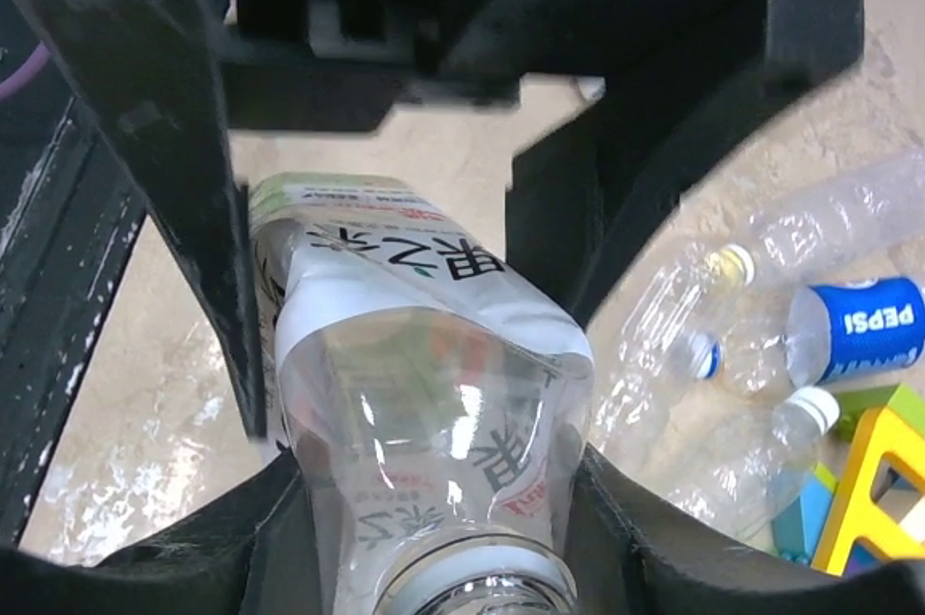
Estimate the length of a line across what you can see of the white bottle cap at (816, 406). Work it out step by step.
Real span ≈ 3.0 cm
Endpoints: (797, 389), (835, 422)
Span in pixels = √((835 − 797)² + (422 − 389)²) = 50 px
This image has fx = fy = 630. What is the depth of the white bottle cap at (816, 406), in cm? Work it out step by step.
Depth = focal length × real span ÷ span in pixels = 630 × 3.0 ÷ 50 = 37.8 cm
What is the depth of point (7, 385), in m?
0.339
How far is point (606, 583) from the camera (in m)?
0.083
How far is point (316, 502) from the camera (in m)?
0.107
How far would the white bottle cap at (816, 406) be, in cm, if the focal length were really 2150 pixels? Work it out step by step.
Depth = focal length × real span ÷ span in pixels = 2150 × 3.0 ÷ 50 = 129.0 cm
